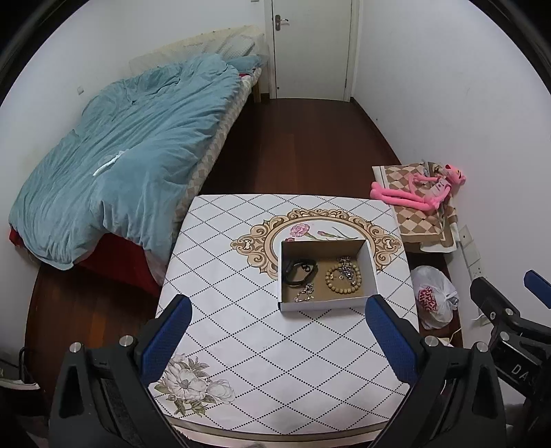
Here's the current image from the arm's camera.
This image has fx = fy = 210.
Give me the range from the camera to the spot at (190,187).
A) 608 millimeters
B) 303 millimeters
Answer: A
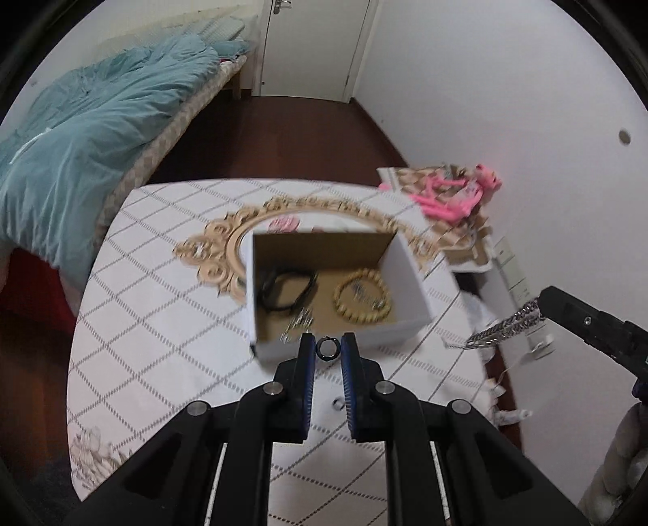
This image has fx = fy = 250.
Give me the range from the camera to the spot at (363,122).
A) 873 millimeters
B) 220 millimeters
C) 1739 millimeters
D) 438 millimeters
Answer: C
